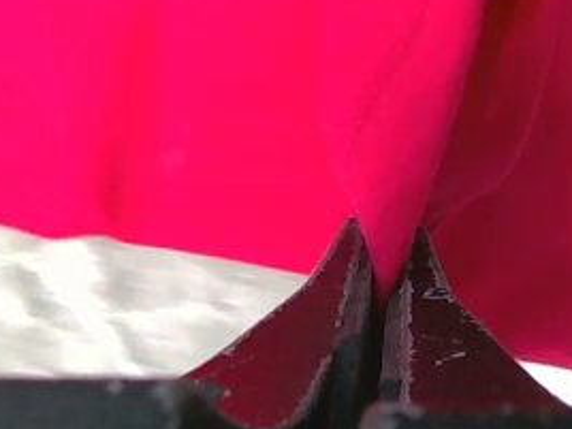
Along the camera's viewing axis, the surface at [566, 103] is 18.8 cm out.
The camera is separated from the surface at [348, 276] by 11.5 cm.
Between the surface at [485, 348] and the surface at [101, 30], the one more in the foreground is the surface at [485, 348].
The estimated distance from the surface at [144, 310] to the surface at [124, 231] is 2.8 cm.
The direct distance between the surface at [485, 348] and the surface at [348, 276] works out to 2.9 cm.
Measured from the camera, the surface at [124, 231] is 26.7 cm away.
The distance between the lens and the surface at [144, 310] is 28.0 cm.
